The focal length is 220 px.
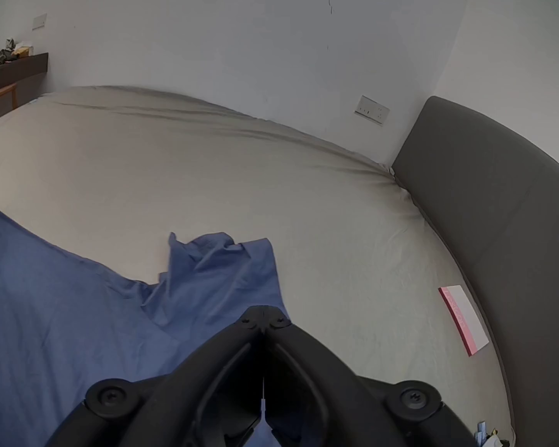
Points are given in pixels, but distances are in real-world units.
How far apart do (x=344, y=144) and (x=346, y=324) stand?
994mm

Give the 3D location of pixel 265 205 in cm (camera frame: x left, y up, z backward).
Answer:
(3.1, 4.0, -48.0)

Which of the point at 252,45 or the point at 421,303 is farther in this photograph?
the point at 252,45

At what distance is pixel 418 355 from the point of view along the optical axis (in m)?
0.311

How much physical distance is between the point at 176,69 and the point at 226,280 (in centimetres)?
105.7

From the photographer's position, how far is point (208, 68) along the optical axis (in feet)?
2.688

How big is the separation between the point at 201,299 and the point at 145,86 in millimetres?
1146

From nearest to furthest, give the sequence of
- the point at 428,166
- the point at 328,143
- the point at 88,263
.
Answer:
the point at 88,263 < the point at 428,166 < the point at 328,143

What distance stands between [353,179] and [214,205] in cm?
56.9

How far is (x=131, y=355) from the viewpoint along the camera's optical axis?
0.180m

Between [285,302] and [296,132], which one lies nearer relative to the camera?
[285,302]

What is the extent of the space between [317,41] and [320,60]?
94mm

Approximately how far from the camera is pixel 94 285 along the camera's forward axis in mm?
216

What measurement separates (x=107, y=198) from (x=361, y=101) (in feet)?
3.637

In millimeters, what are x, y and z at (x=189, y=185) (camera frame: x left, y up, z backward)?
(193, 82, -441)

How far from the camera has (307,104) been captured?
3.136 ft

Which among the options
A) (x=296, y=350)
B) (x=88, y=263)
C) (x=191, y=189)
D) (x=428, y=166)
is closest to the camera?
(x=296, y=350)

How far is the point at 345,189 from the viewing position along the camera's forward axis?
0.694 m

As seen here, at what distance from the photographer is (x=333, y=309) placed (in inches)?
13.30

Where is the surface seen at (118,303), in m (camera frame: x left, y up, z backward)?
(0.200, -0.103, -0.214)

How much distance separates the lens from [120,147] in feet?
1.482

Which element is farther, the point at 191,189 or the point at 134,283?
the point at 191,189

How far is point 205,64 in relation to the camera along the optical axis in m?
0.806
